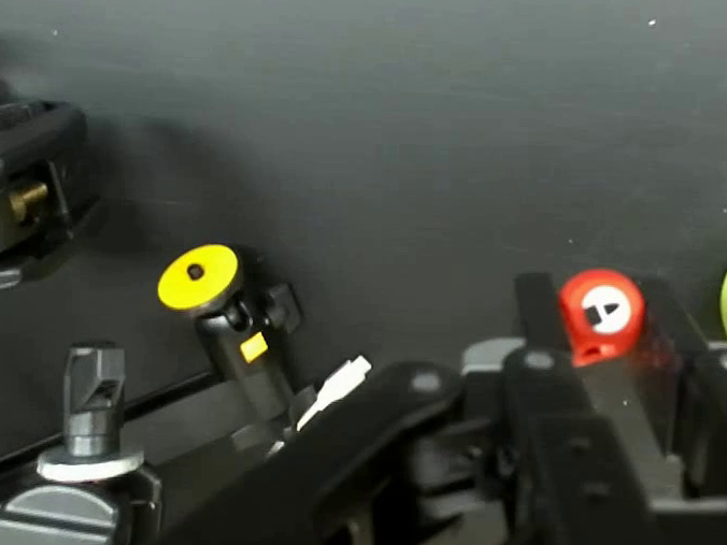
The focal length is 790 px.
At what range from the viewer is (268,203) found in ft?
1.153

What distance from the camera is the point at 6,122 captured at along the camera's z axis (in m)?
0.324

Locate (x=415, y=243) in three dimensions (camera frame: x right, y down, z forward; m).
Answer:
(0.023, -0.013, 0.347)

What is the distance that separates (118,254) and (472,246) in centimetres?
16.2

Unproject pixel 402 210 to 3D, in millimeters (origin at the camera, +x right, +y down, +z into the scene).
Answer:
(17, -27, 341)

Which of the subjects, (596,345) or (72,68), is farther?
(72,68)

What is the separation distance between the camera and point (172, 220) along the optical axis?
36.4 centimetres

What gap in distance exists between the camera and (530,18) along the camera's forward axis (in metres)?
0.295

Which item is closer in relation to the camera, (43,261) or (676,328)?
(676,328)

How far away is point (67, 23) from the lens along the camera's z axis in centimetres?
33.0

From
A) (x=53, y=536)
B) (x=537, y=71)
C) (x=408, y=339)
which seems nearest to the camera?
(x=53, y=536)

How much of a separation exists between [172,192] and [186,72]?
0.181 ft

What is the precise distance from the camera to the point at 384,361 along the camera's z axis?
37.9 cm

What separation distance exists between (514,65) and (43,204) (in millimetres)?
183

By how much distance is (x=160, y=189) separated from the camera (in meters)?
0.357

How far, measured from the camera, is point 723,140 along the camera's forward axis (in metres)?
0.302

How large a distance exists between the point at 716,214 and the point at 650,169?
0.035 m

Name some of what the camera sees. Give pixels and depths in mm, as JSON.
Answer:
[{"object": "round white label", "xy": [607, 311], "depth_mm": 157}]
